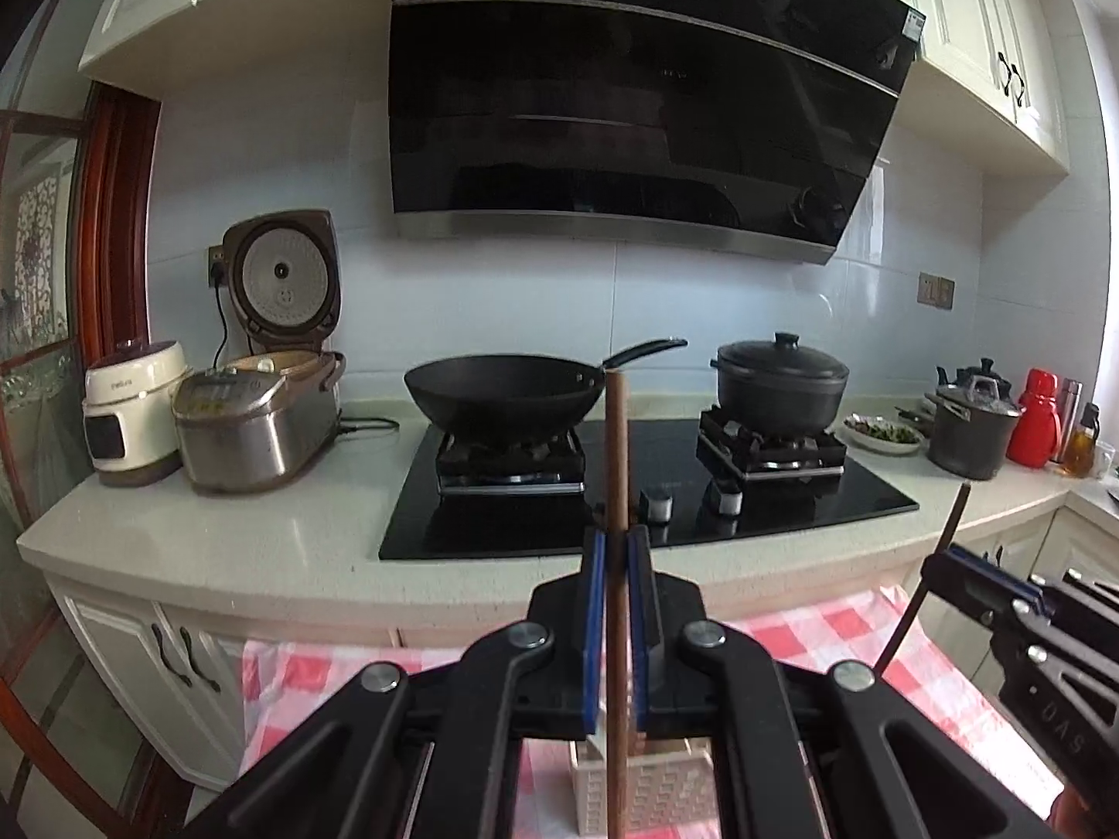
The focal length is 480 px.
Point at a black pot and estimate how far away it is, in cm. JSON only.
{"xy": [783, 389], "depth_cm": 70.3}
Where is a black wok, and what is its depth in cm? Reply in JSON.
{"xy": [509, 414], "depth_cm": 59.8}
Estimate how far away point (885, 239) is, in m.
1.07
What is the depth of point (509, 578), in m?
0.49
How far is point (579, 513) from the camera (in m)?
0.62
